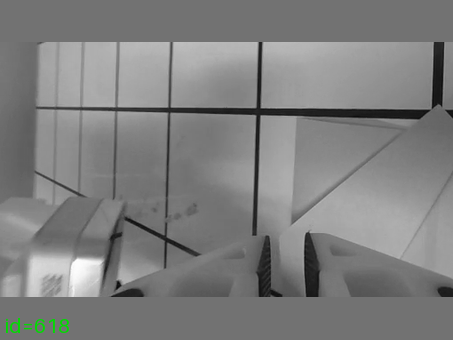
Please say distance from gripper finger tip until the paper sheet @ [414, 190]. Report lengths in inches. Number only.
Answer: 2.7
